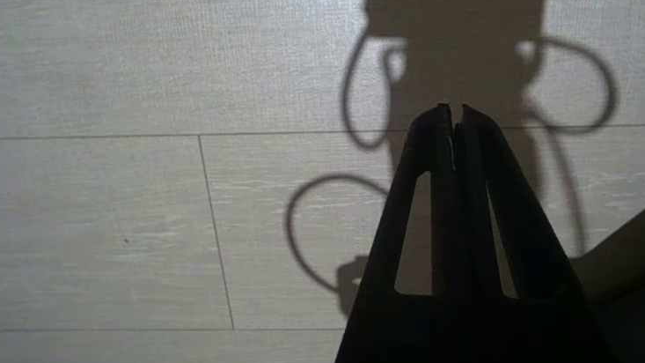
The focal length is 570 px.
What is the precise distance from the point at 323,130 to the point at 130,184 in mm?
175

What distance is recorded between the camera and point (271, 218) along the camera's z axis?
1.657 feet

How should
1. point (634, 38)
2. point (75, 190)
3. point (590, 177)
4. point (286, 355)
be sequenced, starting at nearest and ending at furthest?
point (634, 38), point (590, 177), point (75, 190), point (286, 355)

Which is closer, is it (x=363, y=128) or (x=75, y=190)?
(x=363, y=128)

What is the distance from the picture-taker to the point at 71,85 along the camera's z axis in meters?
0.479

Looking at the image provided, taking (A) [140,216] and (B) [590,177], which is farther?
(A) [140,216]

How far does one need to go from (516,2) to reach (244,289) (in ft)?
1.133

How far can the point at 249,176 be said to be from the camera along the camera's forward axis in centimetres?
49.1

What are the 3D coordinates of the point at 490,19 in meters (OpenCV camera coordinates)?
(0.125, -0.120, 0.405)

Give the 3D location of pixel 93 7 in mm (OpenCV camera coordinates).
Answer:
(-170, -132, 448)

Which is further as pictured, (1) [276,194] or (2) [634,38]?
(1) [276,194]

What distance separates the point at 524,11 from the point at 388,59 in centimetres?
10.7

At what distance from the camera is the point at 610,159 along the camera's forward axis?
1.432 ft

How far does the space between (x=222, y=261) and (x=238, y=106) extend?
150 millimetres

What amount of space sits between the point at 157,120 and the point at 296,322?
8.83 inches

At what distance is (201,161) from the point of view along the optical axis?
491 mm

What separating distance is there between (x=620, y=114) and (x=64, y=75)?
0.442 metres

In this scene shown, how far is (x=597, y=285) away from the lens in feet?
1.600

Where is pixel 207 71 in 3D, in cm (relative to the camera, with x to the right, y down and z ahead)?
(-8.8, -8.6, 45.6)

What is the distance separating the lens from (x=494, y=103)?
0.432 meters

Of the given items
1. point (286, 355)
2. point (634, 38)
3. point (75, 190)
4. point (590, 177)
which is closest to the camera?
point (634, 38)

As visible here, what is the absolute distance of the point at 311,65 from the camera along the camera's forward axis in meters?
0.441

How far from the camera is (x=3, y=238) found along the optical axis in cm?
55.8
